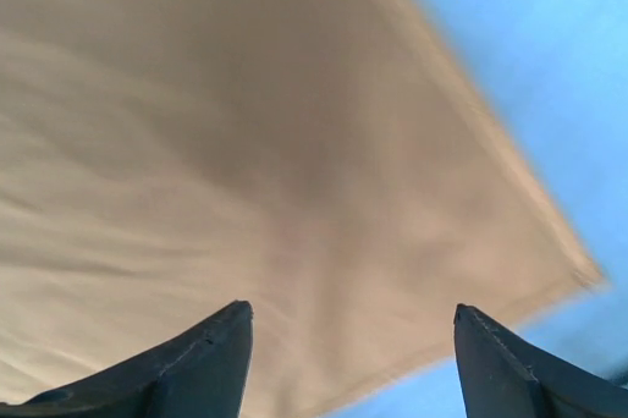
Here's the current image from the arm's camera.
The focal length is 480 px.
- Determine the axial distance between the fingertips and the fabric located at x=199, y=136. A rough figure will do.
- 6cm
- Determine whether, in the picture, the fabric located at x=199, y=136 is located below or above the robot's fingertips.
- above
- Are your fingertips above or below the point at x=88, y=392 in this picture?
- above
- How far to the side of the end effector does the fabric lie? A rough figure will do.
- left by 5cm
